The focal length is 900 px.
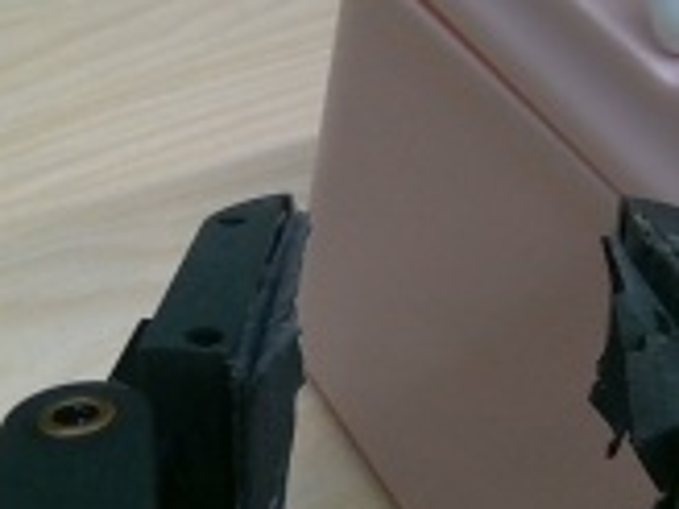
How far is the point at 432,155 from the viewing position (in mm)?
160

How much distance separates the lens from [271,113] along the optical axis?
317mm

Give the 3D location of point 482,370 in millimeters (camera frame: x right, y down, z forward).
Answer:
(27, 22, 171)

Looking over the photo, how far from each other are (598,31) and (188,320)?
7.3cm

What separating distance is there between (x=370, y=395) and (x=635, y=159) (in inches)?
4.36

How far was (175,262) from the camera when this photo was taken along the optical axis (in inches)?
10.49

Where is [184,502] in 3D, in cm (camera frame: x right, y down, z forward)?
(-1.3, 2.1, 7.8)

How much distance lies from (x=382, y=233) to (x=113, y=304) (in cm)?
10.1

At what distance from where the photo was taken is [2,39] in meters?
0.321

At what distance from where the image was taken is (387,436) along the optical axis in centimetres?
21.3

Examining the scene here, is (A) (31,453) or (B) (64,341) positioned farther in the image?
(B) (64,341)

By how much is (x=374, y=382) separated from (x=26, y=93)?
0.558ft

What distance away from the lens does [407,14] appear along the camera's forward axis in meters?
0.151

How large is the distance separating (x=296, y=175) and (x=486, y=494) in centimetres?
14.4

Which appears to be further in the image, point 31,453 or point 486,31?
point 486,31

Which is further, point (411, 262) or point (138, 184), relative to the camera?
point (138, 184)

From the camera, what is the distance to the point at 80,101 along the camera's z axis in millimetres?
306

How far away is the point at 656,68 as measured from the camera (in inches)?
4.50

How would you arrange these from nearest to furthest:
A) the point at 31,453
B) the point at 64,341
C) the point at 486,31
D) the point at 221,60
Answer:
the point at 31,453 < the point at 486,31 < the point at 64,341 < the point at 221,60

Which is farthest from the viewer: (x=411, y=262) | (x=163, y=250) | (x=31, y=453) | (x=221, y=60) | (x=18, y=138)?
(x=221, y=60)

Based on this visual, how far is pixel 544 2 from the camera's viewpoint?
12.6 centimetres

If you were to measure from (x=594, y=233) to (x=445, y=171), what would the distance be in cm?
4.5

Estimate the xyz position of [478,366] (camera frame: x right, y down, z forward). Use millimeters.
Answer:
(27, 21, 171)
